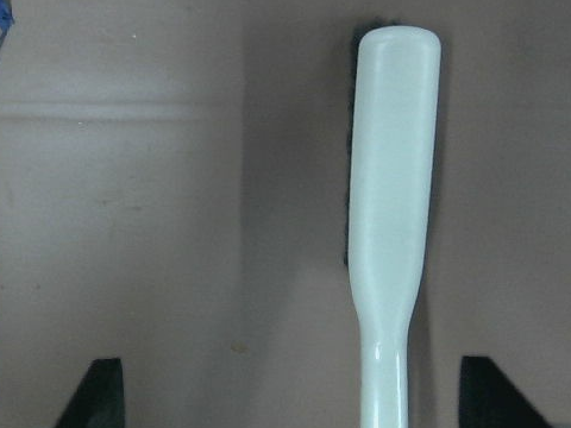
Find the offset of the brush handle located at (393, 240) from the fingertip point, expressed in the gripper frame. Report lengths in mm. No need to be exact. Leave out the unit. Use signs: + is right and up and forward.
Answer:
+57, +9, +119
